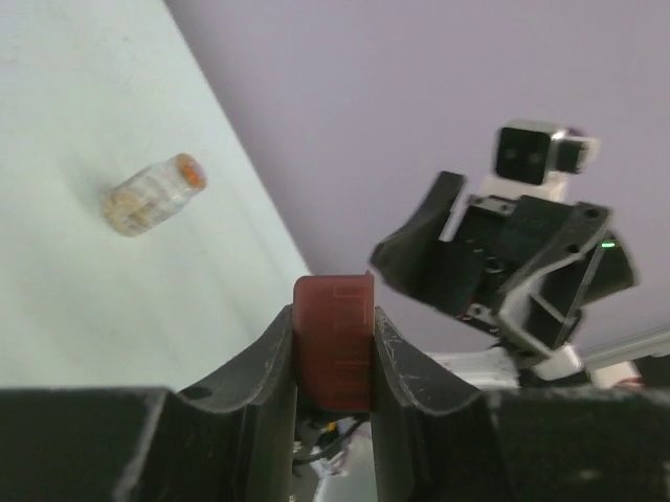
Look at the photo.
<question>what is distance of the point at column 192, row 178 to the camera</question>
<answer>37.7 centimeters</answer>
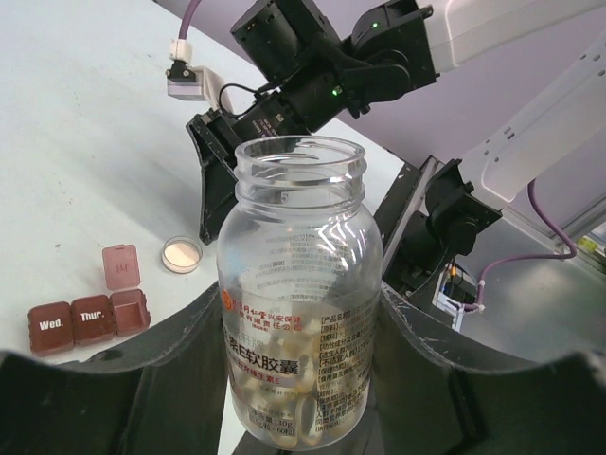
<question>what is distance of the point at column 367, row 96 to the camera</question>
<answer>31.5 centimeters</answer>
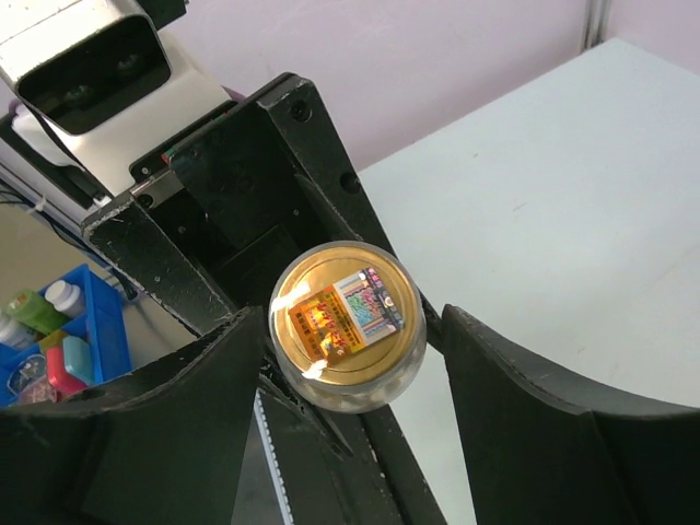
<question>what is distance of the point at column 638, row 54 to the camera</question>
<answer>76.6 centimeters</answer>
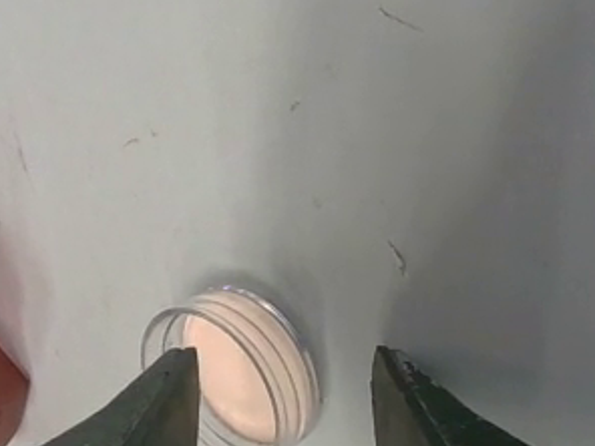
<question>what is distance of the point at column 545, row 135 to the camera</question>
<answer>11.9 centimeters</answer>
